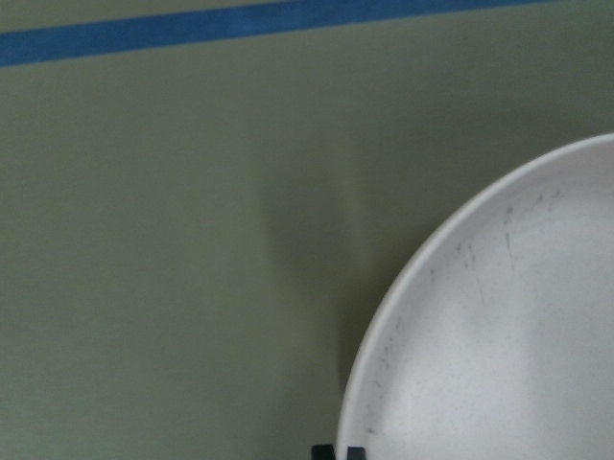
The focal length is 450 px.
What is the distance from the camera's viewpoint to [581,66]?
18.5cm

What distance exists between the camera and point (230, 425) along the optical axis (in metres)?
0.174

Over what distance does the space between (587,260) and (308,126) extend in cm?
12.2

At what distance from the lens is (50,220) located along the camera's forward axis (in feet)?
0.497

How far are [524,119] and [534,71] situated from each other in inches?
0.76

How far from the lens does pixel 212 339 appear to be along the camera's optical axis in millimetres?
168

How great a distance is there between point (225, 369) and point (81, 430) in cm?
5.6

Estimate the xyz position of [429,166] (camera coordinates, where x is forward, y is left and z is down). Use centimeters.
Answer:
(17.7, -4.8, -2.6)

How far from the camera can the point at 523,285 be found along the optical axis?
6.85 inches

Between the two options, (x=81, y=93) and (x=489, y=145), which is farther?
(x=489, y=145)

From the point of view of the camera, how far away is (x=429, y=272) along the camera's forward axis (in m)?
0.161

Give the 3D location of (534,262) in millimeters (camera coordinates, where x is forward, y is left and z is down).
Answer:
(174, -88, 11)

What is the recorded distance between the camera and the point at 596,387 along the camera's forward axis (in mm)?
178

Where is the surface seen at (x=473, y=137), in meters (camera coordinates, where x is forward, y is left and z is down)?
(0.179, -0.067, -0.038)

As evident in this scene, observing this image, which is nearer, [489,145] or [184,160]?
[184,160]

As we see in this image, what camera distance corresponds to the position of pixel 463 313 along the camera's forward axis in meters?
0.169

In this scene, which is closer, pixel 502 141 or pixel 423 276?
pixel 423 276

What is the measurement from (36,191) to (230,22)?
87 mm

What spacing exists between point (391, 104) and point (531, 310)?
9.7 centimetres

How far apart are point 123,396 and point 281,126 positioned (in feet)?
0.378

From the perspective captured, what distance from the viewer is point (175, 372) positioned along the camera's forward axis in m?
0.167
